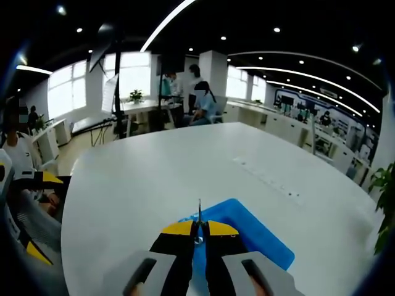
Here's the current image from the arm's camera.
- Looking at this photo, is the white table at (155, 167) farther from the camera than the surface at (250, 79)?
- no
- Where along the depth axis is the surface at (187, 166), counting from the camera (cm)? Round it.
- 42 cm
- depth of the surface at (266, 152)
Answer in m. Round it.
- 0.57 m
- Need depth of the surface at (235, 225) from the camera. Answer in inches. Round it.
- 9 in
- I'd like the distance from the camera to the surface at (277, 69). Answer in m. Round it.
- 3.13 m
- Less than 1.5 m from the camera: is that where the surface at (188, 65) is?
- no
